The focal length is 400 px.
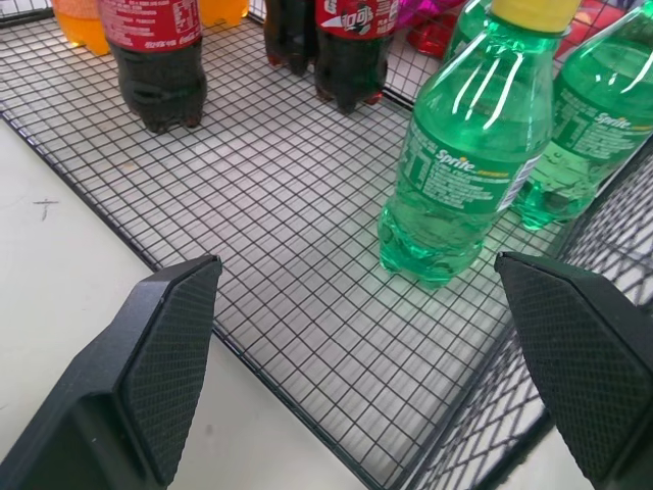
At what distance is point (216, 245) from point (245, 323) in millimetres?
59

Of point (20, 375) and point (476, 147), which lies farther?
point (20, 375)

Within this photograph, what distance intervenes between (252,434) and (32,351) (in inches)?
4.77

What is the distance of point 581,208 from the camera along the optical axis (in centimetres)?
27.9

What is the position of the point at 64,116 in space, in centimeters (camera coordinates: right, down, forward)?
(-20.5, -10.1, 31.5)

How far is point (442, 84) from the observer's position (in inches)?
6.65

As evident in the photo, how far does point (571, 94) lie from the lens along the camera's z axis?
0.227m

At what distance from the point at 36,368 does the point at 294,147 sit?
0.752 ft

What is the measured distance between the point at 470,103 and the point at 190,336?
0.143m

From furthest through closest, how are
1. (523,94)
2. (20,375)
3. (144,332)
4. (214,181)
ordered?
1. (214,181)
2. (20,375)
3. (523,94)
4. (144,332)

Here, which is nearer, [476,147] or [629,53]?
[476,147]

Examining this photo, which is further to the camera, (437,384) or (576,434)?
(437,384)

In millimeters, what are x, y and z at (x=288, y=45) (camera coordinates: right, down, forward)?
(-28, -168, 339)

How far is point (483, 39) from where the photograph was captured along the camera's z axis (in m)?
0.156

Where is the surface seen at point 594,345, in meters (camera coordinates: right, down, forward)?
(0.046, 0.017, 0.067)

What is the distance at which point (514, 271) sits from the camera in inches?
3.74

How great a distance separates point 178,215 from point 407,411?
0.187 metres

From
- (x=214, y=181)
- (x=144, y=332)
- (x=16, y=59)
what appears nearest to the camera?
(x=144, y=332)

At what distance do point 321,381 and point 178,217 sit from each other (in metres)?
0.143

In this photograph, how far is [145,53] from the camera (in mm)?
261

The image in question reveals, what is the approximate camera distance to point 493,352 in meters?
0.235

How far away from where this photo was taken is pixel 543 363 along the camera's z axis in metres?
0.083

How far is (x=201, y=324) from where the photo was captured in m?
0.087
